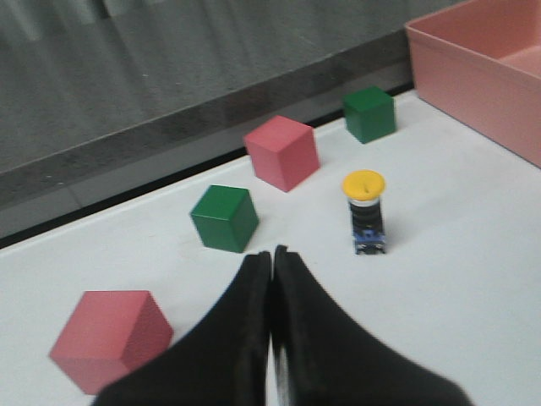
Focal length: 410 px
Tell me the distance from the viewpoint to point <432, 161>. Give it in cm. Its depth is about 48.2 cm.
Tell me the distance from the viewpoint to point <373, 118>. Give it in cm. Its depth is about 51.9 cm.
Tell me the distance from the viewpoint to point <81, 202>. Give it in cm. Its depth is about 54.4 cm.
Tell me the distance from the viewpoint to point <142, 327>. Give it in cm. Its depth is about 32.6 cm.
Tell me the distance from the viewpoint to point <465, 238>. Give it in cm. Its depth is about 38.9 cm.
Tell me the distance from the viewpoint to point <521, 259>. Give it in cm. Its depth is about 35.8 cm.
